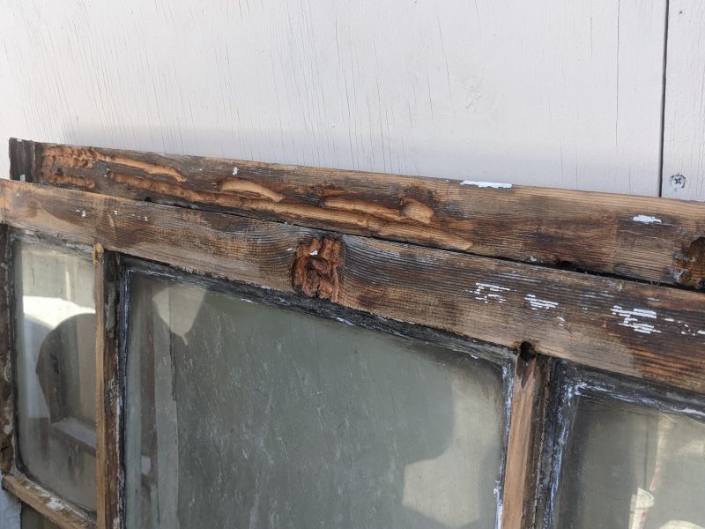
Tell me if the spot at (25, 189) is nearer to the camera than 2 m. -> Yes
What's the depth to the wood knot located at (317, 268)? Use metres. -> 0.672
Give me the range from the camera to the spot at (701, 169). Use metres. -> 0.569
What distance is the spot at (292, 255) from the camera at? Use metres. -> 0.682
